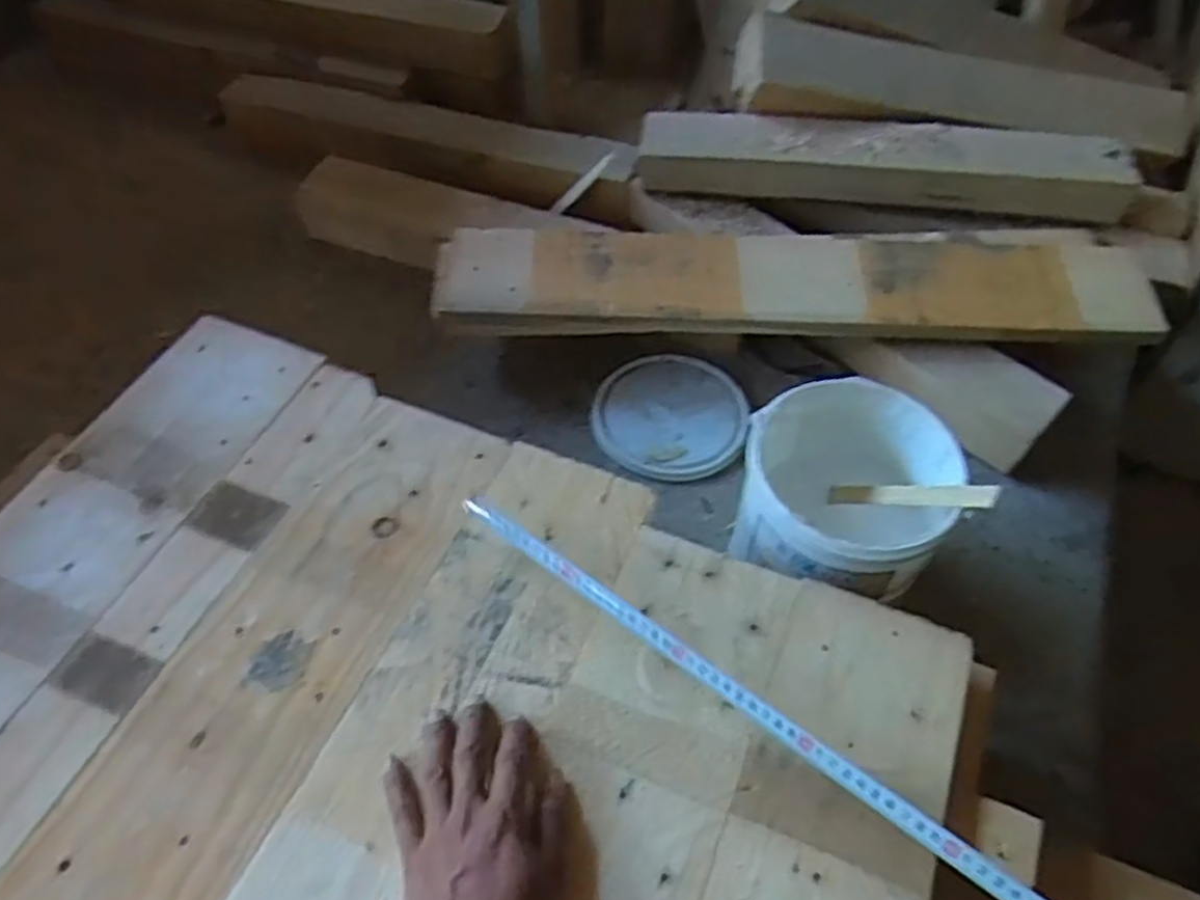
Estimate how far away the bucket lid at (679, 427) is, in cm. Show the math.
Edges: (589, 418), (750, 418)
True size ≈ 18.6 cm
Size in pixels = 750 - 589 = 161 px
Focal length ≈ 820 px
Distance = focal length · true size / size in pixels = 820 · 18.6 / 161 = 94.7 cm
